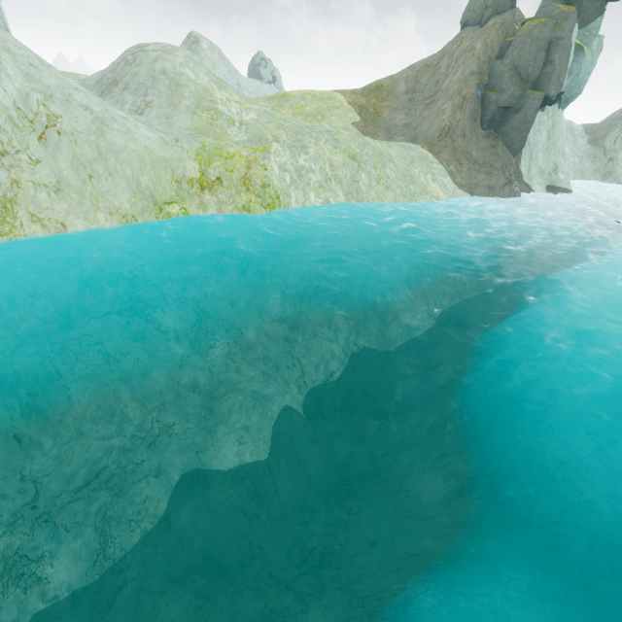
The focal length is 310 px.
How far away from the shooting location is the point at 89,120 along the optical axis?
14.6 m

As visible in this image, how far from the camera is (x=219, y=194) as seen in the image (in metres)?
17.8

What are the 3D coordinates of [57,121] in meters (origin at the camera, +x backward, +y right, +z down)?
(-13.77, -11.21, -8.37)

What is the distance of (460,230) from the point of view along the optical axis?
24.4 metres

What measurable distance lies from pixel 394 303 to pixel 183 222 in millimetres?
12905

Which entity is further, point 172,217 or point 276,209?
point 276,209

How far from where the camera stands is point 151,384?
1232 cm

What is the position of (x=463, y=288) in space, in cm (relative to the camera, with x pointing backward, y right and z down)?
(-2358, 1153, -173)

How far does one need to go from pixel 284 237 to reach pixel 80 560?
16049mm

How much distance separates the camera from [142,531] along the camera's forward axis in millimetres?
9703

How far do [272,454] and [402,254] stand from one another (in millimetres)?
14972

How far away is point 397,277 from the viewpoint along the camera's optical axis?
1977 centimetres

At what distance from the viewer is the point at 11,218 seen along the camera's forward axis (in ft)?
41.5

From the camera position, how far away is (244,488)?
11.5 metres

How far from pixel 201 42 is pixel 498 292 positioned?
68179mm

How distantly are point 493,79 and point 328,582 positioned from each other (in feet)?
130

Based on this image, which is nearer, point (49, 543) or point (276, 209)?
point (49, 543)

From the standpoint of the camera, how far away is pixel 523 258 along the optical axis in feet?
95.7

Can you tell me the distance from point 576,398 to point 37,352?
17889 millimetres

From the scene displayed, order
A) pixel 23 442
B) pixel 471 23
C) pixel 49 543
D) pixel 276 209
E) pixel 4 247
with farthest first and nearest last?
pixel 471 23, pixel 276 209, pixel 4 247, pixel 23 442, pixel 49 543

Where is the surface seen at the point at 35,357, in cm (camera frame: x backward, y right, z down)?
(-1066, -945, 158)

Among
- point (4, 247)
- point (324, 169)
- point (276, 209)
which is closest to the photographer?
point (4, 247)

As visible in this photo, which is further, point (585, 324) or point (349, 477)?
point (349, 477)
